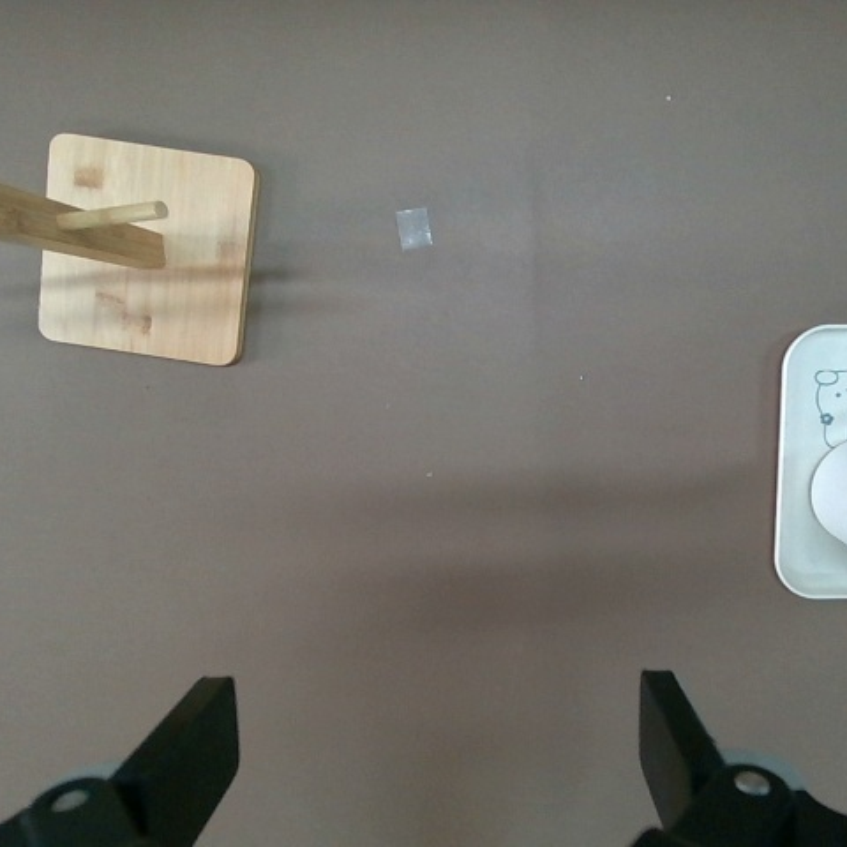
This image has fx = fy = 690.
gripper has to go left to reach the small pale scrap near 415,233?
Yes.
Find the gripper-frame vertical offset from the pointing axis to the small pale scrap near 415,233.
Up by 183 mm.
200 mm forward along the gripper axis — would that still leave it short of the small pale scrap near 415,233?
Yes.
